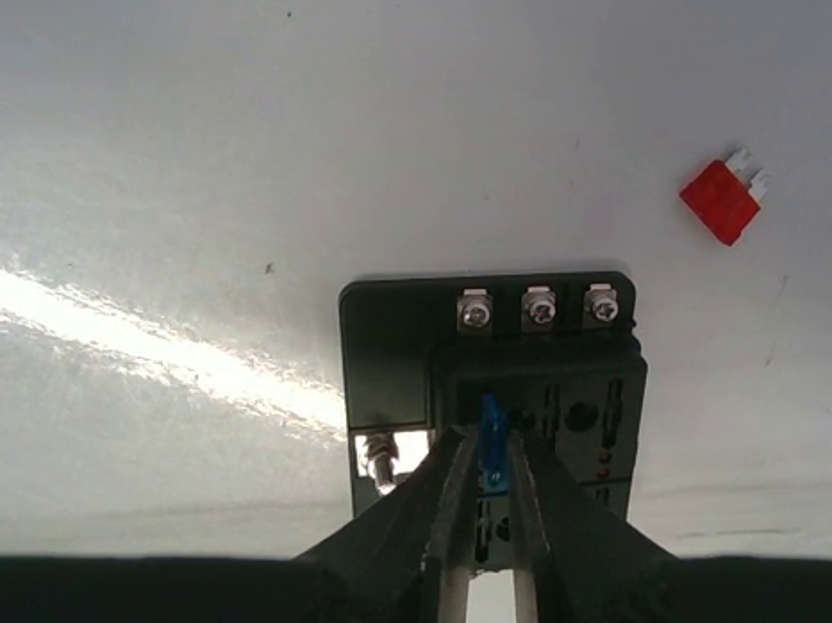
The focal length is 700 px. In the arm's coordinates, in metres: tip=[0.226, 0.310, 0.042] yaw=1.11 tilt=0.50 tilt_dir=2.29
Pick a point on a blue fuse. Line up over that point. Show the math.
Blue fuse: at (493, 423)
Where the gripper would land: (476, 437)
Error right in the picture ≈ 0.004 m
Error up in the picture ≈ 0.001 m
Picture right, in the arm's axes = (cos(yaw), sin(yaw)) = (cos(1.11), sin(1.11)) = (0.445, 0.896)
Picture up, in the arm's axes = (-sin(yaw), cos(yaw)) = (-0.896, 0.445)
Move = error right × picture right + error up × picture up = 0.004 × (0.445, 0.896) + 0.001 × (-0.896, 0.445) = (0.001, 0.004) m
Target = tip + move = (0.226, 0.310) + (0.001, 0.004) = (0.227, 0.314) m
Length of the move = √(0.001² + 0.004²) = 0.004 m
Lined up already (within 0.02 m)? 0.004 < 0.02, so yes
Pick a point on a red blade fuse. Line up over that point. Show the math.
Red blade fuse: at (720, 200)
Where the gripper would land: (476, 437)
Error right in the picture ≈ 0.065 m
Error up in the picture ≈ 0.042 m
Picture right, in the arm's axes = (cos(yaw), sin(yaw)) = (cos(1.11), sin(1.11)) = (0.445, 0.896)
Picture up, in the arm's axes = (-sin(yaw), cos(yaw)) = (-0.896, 0.445)
Move = error right × picture right + error up × picture up = 0.065 × (0.445, 0.896) + 0.042 × (-0.896, 0.445) = (-0.009, 0.077) m
Target = tip + move = (0.226, 0.310) + (-0.009, 0.077) = (0.217, 0.387) m
Length of the move = √((-0.009)² + 0.077²) = 0.078 m
Lined up already (within 0.02 m)? 0.078 ≥ 0.02, so no
